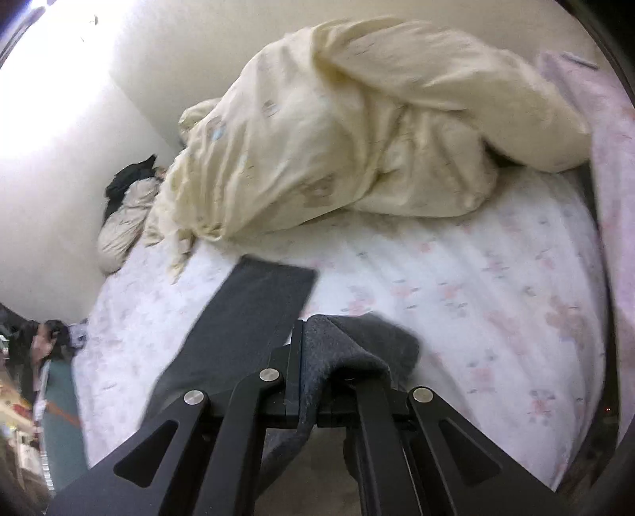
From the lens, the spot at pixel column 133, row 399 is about 44.4 centimeters away.
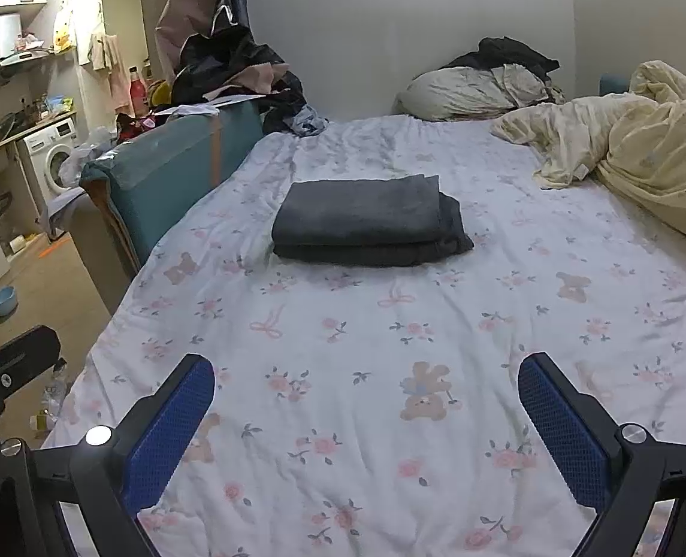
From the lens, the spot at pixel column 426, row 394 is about 35.6 centimeters away.
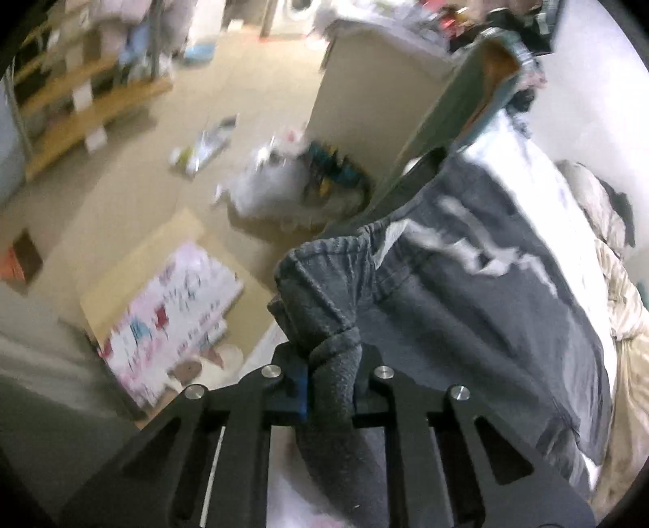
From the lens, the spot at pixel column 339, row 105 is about 64.1 centimeters away.
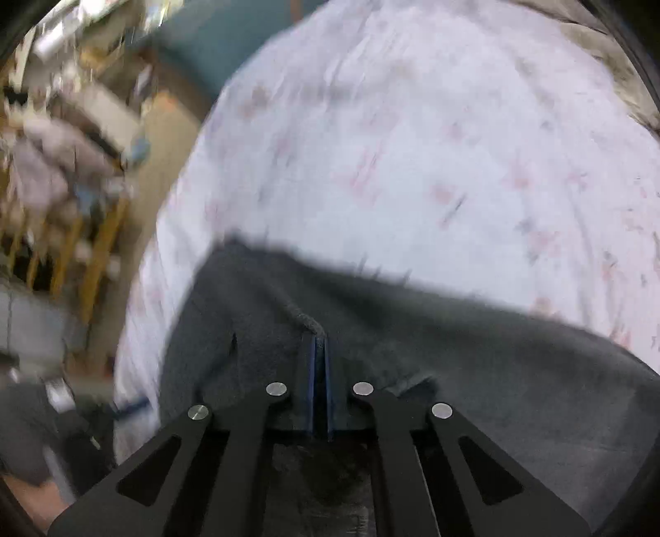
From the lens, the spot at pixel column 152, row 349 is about 22.7 centimeters away.
